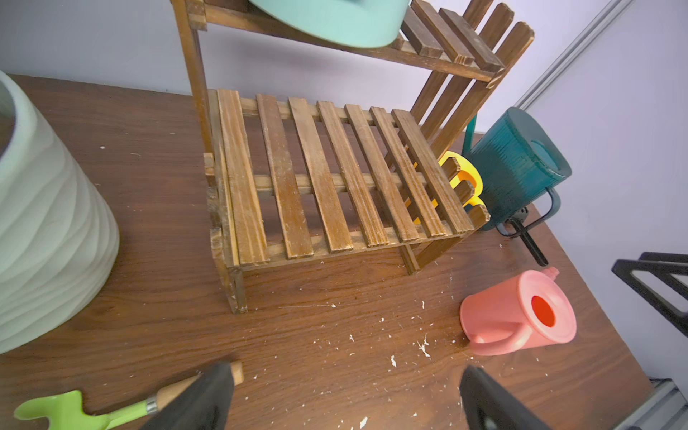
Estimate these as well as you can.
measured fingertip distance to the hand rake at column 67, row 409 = 30.8 cm
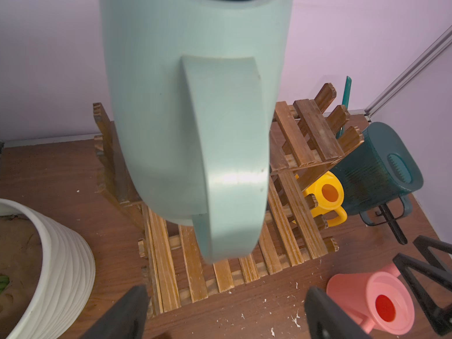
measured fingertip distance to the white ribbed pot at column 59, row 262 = 30.1 cm
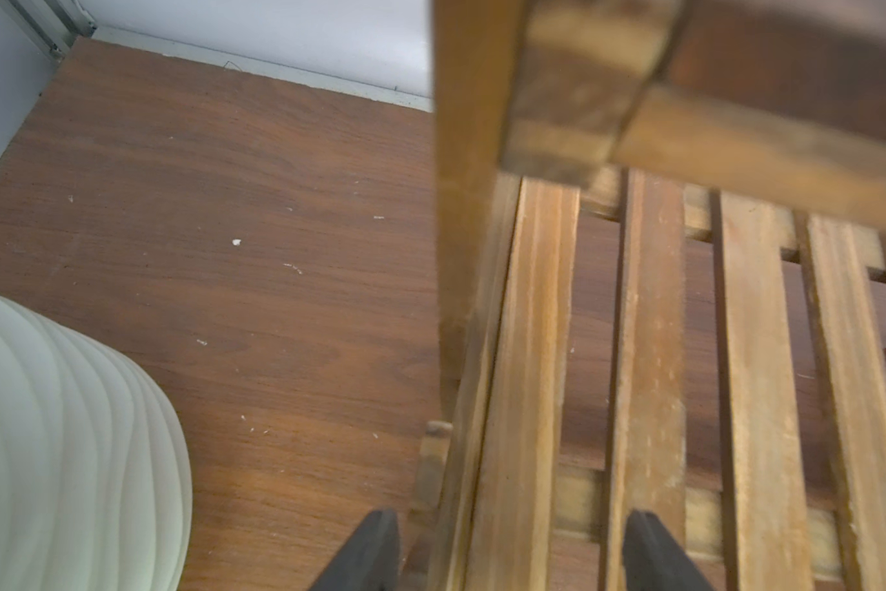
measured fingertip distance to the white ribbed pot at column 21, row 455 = 13.4 cm
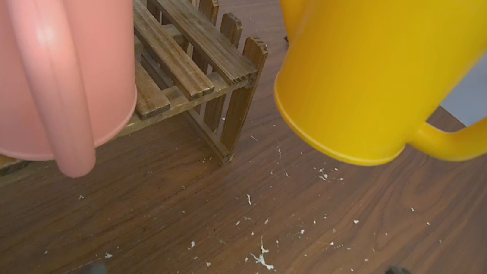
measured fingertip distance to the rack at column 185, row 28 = 22.6 cm
